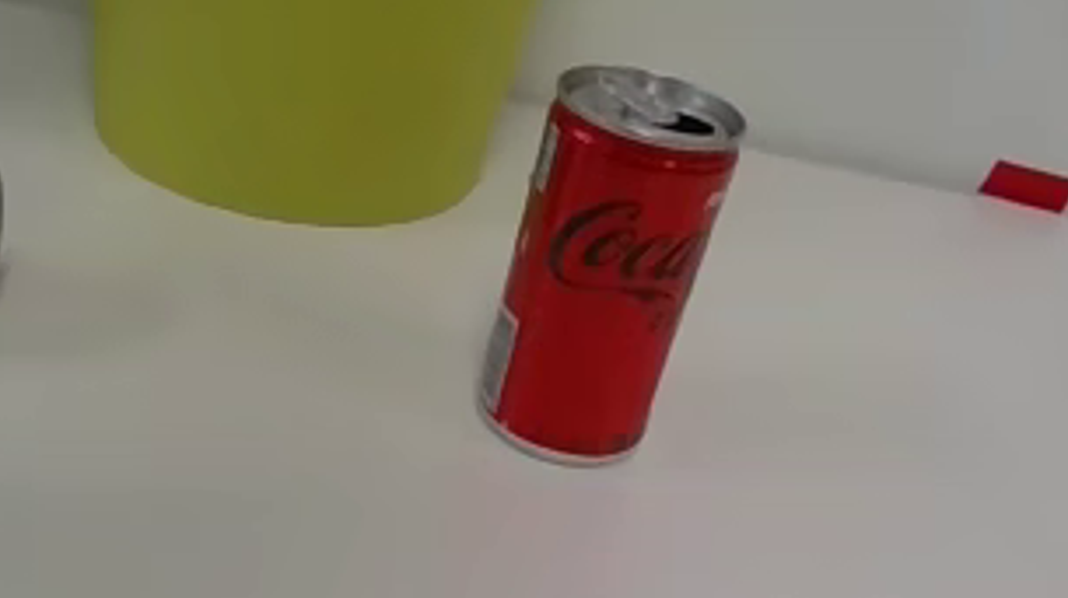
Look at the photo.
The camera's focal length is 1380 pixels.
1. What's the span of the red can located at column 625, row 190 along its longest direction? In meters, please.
0.110
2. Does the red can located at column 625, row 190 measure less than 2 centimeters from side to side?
No
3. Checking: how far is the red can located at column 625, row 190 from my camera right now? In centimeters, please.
35.3
